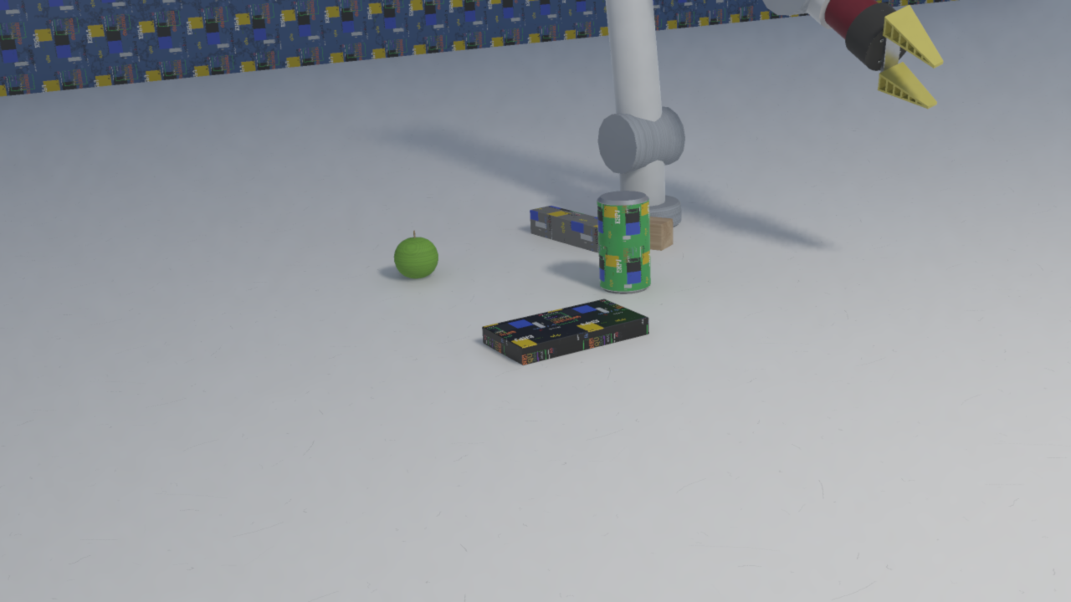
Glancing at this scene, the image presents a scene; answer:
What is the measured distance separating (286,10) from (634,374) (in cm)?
336.3

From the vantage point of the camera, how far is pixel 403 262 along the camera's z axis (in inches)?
64.56

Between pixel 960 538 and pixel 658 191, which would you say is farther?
pixel 658 191

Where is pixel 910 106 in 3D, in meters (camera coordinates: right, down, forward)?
(0.886, -0.459, 2.873)

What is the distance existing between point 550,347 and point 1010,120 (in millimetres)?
1700

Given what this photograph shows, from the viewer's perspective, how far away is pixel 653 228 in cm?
174.3

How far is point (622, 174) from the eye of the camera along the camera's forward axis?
186.8cm

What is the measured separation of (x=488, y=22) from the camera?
4.685 meters

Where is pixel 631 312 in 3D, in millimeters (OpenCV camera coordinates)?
(111, 13, 1413)

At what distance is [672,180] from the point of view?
7.236 feet

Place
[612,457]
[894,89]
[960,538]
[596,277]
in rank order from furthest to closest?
[596,277] > [894,89] > [612,457] > [960,538]

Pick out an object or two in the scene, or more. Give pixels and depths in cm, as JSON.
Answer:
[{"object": "block", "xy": [660, 232], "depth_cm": 173.9}]

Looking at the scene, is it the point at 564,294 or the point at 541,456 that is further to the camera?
the point at 564,294

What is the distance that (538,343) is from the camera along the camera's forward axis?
1.325 metres

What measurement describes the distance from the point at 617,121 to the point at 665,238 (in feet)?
0.669

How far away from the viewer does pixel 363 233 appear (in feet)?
6.325

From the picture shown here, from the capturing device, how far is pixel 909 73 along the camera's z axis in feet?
4.862

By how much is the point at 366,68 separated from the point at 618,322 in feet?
9.952
